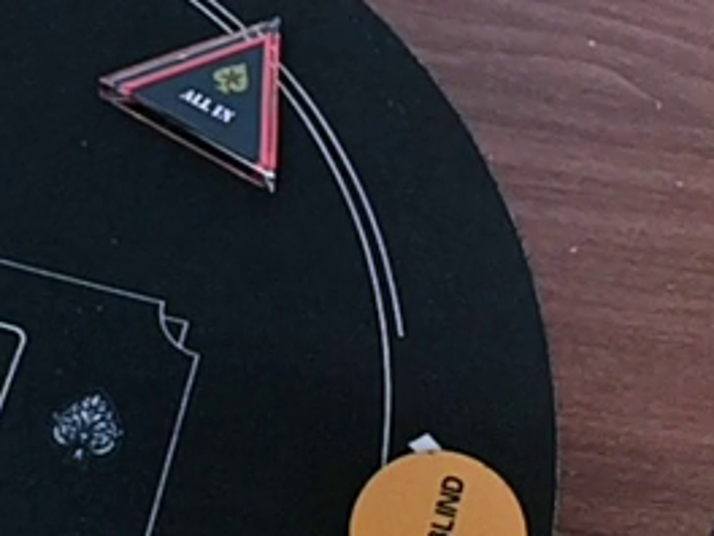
The additional distance from the camera to the spot at (390, 171), beyond the spot at (14, 347), is 5 cm.
Of the spot at (685, 485) and the spot at (623, 215), the more remote from the camera is the spot at (623, 215).
From the viewpoint of this photo, the spot at (60, 437) is 24 cm away.
Looking through the camera, the spot at (242, 412) is about 26 cm away.
The z-distance from the camera to the spot at (315, 420) is 26 cm.
The distance separating the spot at (242, 412) and the spot at (685, 485) is roughly 14 cm.
